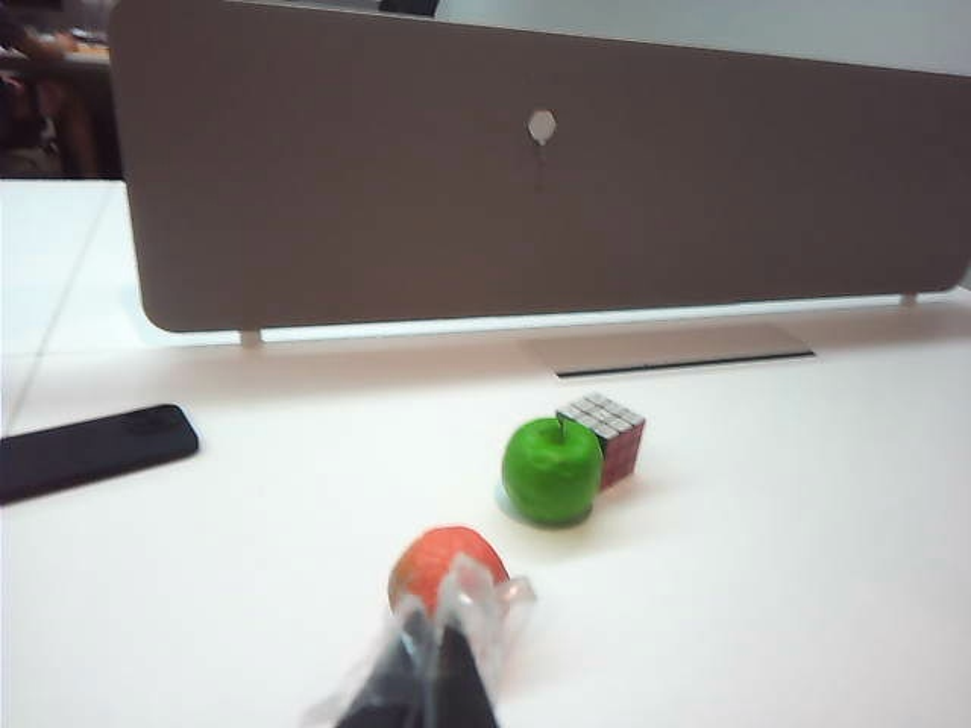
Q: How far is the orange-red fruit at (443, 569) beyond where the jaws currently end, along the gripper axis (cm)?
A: approximately 22.4 cm
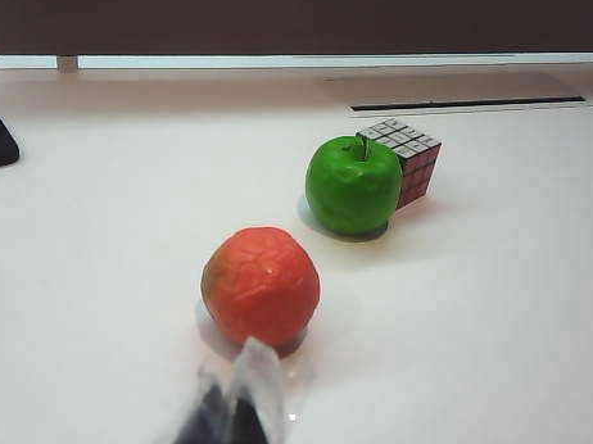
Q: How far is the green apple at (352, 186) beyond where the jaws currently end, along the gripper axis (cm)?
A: approximately 32.7 cm
